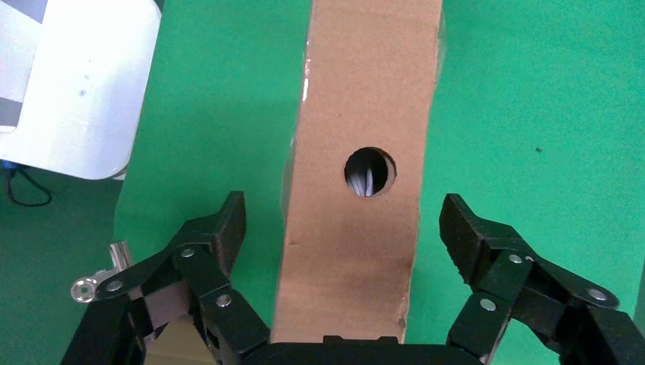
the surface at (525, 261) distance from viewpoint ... 10 centimetres
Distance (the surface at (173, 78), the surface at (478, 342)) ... 38 centimetres
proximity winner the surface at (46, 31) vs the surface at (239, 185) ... the surface at (239, 185)
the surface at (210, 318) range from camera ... 8 centimetres
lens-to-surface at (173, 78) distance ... 36 centimetres
